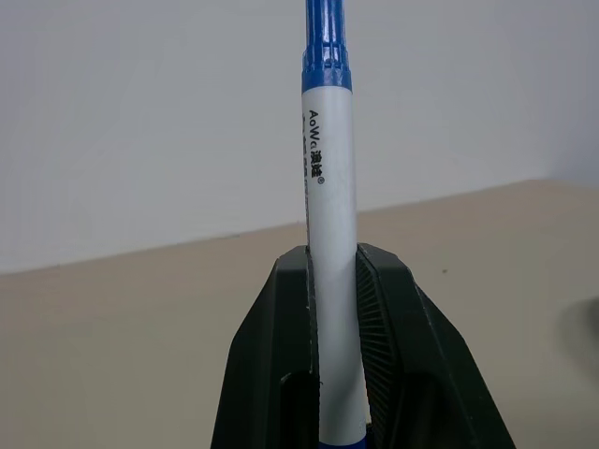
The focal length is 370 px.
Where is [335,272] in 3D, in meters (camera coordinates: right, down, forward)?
(0.009, 0.011, 0.089)

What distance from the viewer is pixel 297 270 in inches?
3.00

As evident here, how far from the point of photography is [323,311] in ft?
0.292

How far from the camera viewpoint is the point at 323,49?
3.58 inches

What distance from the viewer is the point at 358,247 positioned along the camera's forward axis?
92 millimetres

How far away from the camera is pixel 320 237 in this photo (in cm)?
9.1

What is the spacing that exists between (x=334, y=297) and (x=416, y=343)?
0.098ft

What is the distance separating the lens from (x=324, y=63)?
9.1 centimetres

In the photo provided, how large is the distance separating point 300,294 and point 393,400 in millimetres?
24

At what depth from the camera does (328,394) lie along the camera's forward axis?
9.1cm

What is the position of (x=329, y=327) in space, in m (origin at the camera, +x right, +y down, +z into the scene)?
(0.007, 0.025, 0.089)

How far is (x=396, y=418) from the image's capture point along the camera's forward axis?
6.2cm

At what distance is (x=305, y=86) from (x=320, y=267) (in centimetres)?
4.6

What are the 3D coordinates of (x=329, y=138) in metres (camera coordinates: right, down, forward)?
(0.007, -0.021, 0.091)

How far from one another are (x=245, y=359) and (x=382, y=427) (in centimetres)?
2.7

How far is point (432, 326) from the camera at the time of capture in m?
0.065

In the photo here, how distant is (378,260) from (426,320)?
19 millimetres
